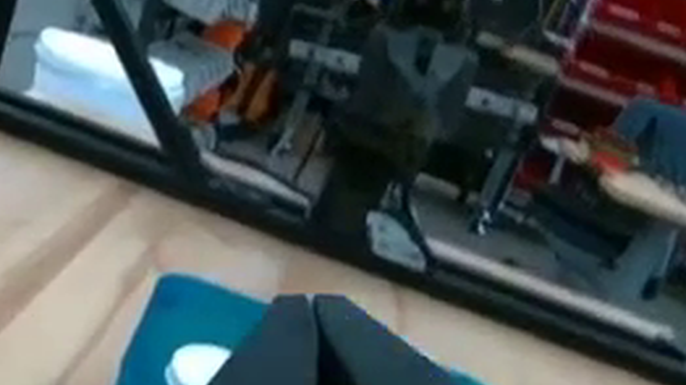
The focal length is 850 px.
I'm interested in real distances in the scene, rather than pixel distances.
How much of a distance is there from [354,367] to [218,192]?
67.4 centimetres

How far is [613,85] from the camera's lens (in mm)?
3995

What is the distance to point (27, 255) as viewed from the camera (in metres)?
0.535

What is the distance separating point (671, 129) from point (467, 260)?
8.945 ft

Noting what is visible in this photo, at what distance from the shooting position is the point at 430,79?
0.546m

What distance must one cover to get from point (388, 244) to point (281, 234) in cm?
9.7

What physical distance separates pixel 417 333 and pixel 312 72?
22.0 centimetres

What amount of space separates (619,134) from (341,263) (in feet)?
9.571

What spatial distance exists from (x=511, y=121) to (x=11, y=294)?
36.2 cm

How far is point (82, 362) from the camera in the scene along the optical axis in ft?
1.460

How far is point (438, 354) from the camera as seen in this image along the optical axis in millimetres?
651

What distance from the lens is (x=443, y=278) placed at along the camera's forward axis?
76.9 centimetres

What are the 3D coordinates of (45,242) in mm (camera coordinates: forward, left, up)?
(562, 205, -34)

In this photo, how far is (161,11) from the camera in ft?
9.074

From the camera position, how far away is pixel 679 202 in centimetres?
266.8

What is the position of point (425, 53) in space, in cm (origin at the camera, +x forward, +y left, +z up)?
(57.5, -5.2, 9.2)

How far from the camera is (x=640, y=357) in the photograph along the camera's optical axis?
0.784 m

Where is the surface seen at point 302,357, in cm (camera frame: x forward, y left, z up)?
(8.5, 0.4, -1.6)
